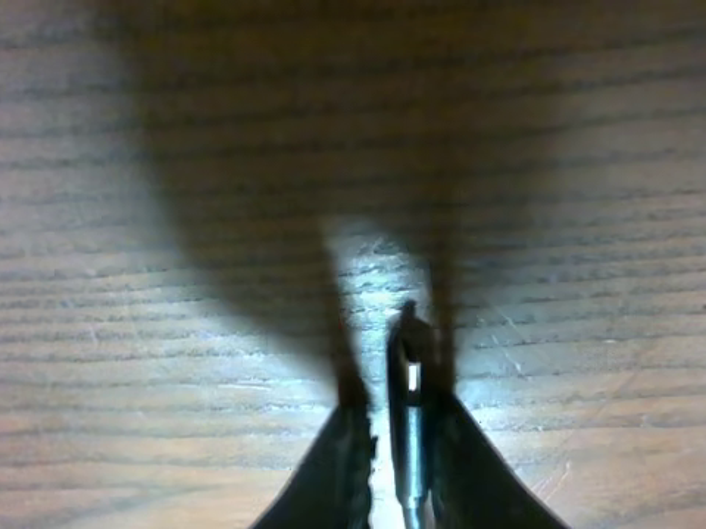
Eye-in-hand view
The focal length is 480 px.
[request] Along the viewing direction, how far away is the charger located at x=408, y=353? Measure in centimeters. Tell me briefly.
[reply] Estimated at 8.0 cm.
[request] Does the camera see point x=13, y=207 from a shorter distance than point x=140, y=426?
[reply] yes
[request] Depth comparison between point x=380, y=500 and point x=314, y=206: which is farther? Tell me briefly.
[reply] point x=380, y=500
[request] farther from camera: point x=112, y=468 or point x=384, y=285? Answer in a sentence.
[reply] Point x=112, y=468, it's more distant.
